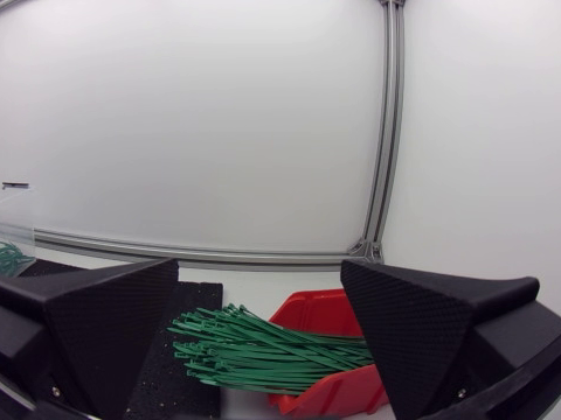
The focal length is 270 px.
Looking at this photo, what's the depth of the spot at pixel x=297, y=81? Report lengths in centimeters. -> The depth is 55.1 centimeters.
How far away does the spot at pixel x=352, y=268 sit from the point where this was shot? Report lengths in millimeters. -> It's about 96 millimeters away.
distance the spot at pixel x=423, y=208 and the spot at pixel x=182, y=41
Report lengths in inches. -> I get 25.0 inches.
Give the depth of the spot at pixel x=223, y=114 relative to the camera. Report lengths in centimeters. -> 54.8 centimeters, roughly.
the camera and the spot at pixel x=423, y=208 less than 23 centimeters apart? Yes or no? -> no
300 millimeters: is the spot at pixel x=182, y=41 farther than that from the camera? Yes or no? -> yes
